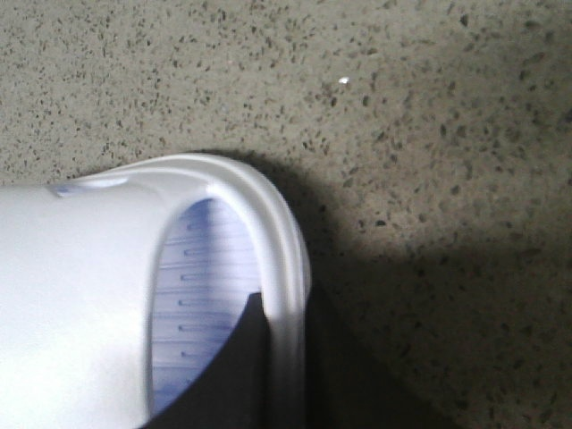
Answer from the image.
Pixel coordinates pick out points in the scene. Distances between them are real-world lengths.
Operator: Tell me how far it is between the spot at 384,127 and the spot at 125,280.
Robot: They're about 9.2 cm apart.
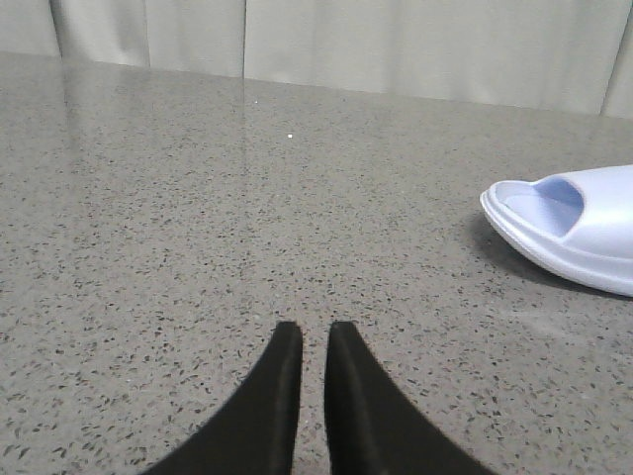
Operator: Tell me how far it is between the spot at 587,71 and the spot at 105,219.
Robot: They're about 55.1 cm apart.
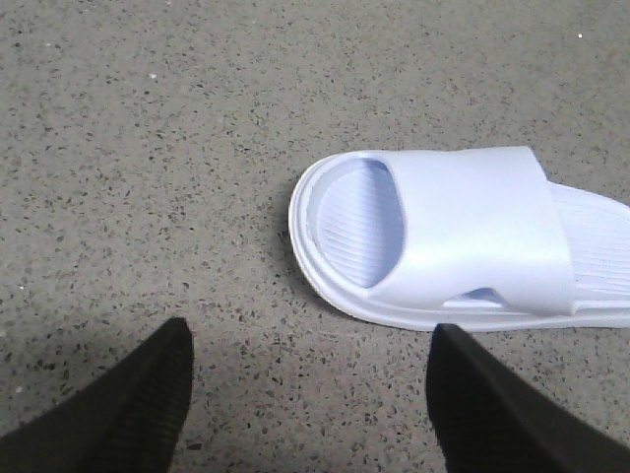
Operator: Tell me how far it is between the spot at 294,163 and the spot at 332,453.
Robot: They're about 14.7 cm apart.
